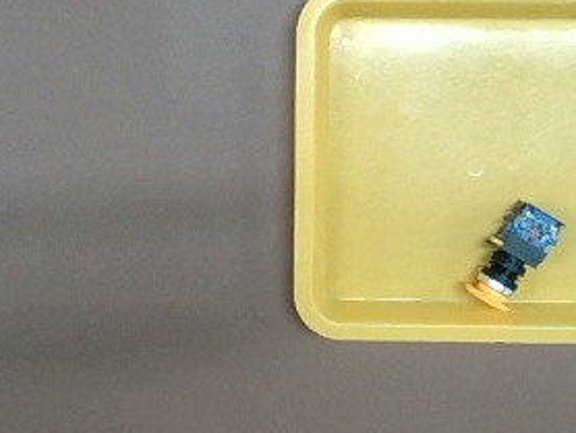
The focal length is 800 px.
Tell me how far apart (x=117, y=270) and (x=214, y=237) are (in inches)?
3.26

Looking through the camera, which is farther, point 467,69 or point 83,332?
point 83,332

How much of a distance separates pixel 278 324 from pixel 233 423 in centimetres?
9.4

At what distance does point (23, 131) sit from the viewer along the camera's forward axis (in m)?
0.616

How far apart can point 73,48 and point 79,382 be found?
0.266m

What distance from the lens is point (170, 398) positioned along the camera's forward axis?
0.652m

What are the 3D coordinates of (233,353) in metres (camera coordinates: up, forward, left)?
(-0.111, 0.643, 0.045)

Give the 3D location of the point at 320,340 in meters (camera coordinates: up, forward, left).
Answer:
(-0.100, 0.640, -0.025)

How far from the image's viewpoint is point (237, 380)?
647 mm

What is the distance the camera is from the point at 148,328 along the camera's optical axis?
642 mm

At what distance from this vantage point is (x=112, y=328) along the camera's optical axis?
0.642m

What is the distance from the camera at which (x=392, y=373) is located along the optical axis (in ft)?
2.111

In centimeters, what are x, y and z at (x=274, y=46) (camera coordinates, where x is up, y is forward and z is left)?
(12.5, 60.1, 1.0)

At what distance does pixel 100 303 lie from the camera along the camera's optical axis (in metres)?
0.639

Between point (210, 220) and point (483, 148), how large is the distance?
0.707ft

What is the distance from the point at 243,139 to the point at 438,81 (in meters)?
0.151

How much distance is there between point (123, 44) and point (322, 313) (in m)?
0.252

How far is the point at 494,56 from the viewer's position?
600mm

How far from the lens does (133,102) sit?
610mm
